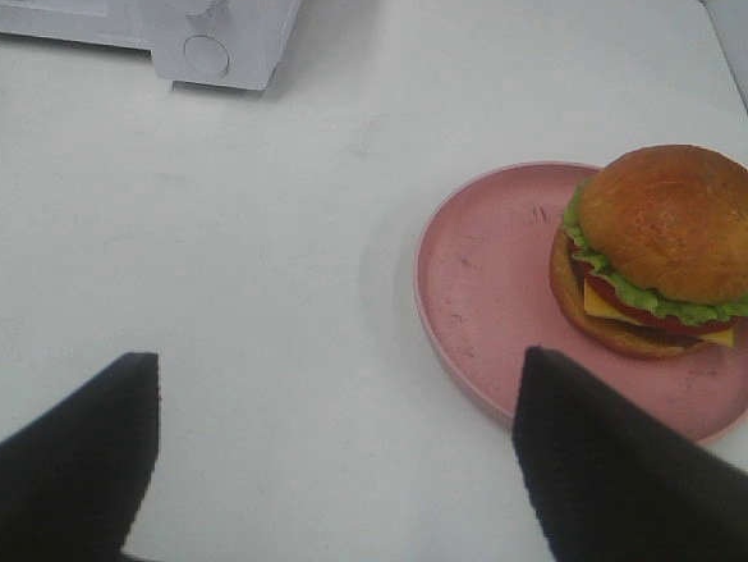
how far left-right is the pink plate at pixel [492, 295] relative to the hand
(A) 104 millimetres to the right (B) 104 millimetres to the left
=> A
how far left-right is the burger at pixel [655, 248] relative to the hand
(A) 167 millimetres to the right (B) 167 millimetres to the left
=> A
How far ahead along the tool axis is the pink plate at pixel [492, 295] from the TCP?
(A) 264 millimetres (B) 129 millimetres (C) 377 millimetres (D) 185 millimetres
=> A
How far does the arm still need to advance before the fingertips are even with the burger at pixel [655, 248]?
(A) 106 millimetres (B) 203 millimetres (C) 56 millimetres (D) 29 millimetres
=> B
